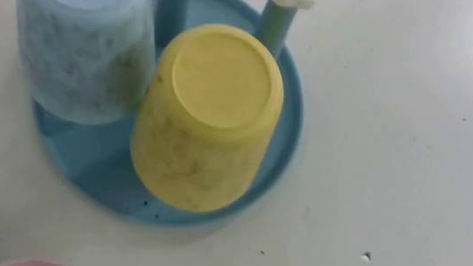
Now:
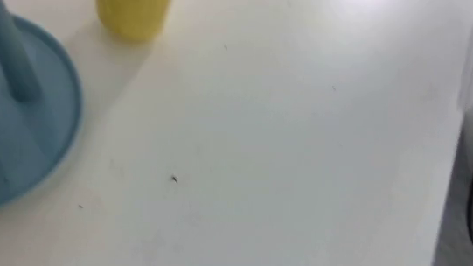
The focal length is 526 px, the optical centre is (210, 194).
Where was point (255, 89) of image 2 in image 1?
[469, 184]
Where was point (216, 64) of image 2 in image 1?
[436, 140]
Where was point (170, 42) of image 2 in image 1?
[395, 99]
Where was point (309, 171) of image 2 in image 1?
out of view
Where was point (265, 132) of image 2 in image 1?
[466, 237]
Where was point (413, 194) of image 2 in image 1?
out of view
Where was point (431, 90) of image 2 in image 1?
out of view
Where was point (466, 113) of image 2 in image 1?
out of view
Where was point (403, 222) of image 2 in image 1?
out of view
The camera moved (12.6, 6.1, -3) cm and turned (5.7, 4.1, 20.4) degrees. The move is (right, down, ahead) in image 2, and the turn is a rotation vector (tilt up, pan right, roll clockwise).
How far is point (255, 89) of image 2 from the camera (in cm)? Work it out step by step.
Match in image 1: (469, 184)
Lens distortion: small
Without the rotation = (469, 184) rotated by (-5.7, -4.1, -20.4) degrees = (413, 155)
Shift in x = 413 - 255 = 158 px
Pixels from centre = 413 - 210 = 203 px
Depth = (focal length × move right - pixels from centre × move ahead) / shift = (526 × 12.6 - 203 × (-3)) / 158 = (6627.6 - (-609)) / 158 = 7236.6 / 158 = 45.8 cm
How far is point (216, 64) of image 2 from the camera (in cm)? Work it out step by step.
Match in image 1: (436, 140)
Lens distortion: small
Without the rotation = (436, 140) rotated by (-5.7, -4.1, -20.4) degrees = (369, 126)
Shift in x = 369 - 216 = 153 px
Pixels from centre = 369 - 210 = 159 px
Depth = (focal length × move right - pixels from centre × move ahead) / shift = (526 × 12.6 - 159 × (-3)) / 153 = (6627.6 - (-477)) / 153 = 7104.6 / 153 = 46.4 cm
